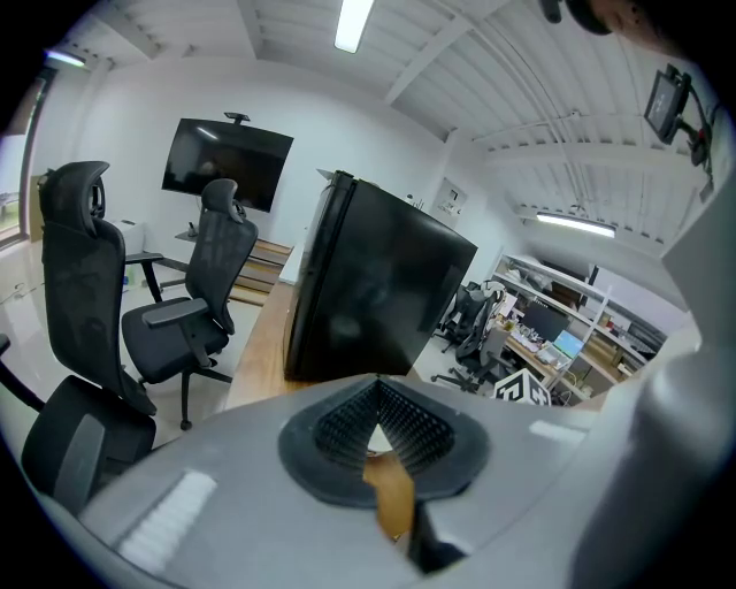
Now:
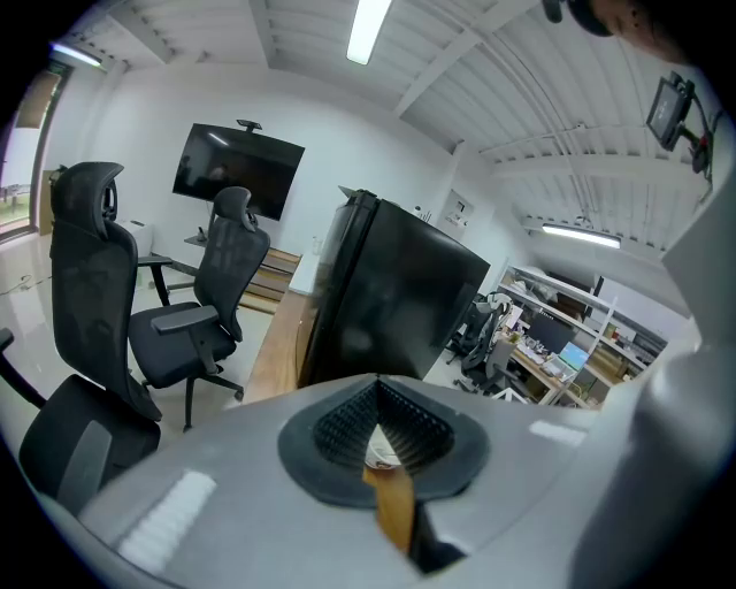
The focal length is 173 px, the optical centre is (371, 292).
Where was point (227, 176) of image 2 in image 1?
[217, 170]
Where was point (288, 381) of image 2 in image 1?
[275, 369]
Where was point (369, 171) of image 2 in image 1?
[360, 160]
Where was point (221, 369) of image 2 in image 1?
[214, 363]
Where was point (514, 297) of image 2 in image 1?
[508, 285]
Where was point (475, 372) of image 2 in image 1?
[469, 360]
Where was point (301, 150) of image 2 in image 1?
[290, 140]
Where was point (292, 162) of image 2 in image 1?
[281, 153]
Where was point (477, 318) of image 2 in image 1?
[471, 306]
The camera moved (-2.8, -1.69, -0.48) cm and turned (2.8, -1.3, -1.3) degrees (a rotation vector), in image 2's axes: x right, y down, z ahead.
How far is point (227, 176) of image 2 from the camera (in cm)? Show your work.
Same point in image 1: (217, 170)
Lens distortion: too large to triangulate
Estimated depth ~ 107.7 cm
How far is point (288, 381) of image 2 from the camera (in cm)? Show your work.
Same point in image 1: (275, 369)
Lens distortion: too large to triangulate
Estimated depth ~ 40.4 cm
